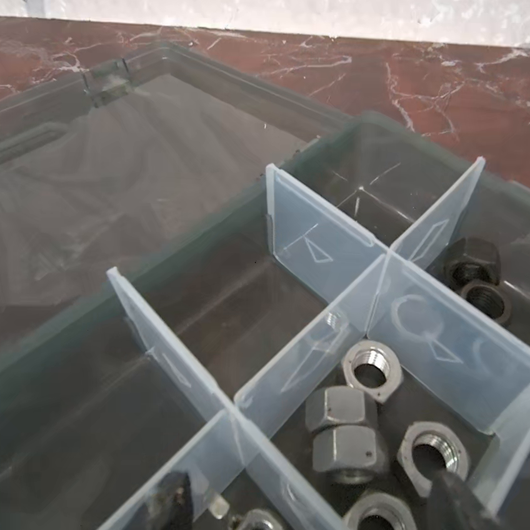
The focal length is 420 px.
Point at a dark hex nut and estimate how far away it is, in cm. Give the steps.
Location: (472, 256)
Opposite edges: (442, 267), (499, 258)
Size in pixels = √((499 − 442)² + (267 − 258)²) = 58 px
Actual size ≈ 2.6 cm
Depth = focal length × actual size / size in pixels = 420 × 2.6 / 58 = 18.8 cm
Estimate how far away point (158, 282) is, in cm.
16.6
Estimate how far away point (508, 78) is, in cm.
34.7
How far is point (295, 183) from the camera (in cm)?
17.0
